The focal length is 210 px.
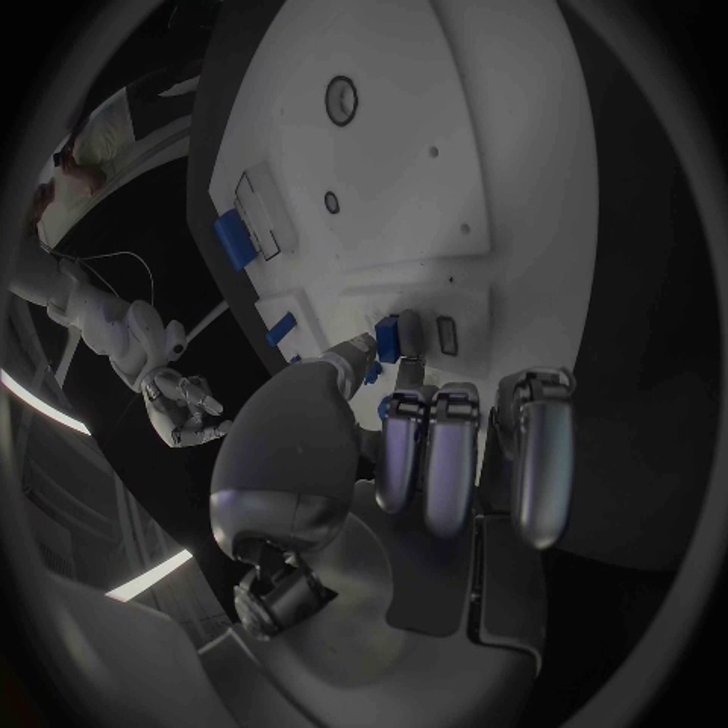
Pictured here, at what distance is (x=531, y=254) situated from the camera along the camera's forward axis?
0.072 m

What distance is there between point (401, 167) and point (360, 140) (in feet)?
0.085

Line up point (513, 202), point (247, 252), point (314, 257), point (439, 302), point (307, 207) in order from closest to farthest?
point (513, 202) → point (439, 302) → point (307, 207) → point (314, 257) → point (247, 252)

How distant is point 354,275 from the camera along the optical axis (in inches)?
6.23

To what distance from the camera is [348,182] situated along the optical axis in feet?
0.334

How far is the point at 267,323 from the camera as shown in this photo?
1.072 feet

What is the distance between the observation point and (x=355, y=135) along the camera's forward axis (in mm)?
81

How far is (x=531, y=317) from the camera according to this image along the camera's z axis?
0.289ft

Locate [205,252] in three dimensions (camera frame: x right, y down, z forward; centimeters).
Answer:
(-45.8, -25.6, 44.5)

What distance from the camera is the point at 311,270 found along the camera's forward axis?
190 mm

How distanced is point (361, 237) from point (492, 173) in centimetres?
8.0

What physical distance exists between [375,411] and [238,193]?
10.50 inches

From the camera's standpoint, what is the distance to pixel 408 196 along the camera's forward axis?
0.287 ft

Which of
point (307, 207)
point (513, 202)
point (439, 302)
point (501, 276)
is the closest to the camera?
point (513, 202)

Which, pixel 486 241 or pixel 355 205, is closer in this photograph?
pixel 486 241

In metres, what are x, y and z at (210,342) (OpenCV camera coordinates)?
(-1.202, -0.142, 1.307)

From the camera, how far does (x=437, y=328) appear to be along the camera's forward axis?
12.6cm

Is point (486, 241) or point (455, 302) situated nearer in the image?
point (486, 241)

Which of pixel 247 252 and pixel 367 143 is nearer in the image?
pixel 367 143

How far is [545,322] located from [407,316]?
0.082m

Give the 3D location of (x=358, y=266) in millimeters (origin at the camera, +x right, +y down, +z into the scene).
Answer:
(-6, -55, 137)

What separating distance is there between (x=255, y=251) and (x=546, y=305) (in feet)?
0.959

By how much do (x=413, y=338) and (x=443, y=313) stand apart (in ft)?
0.076
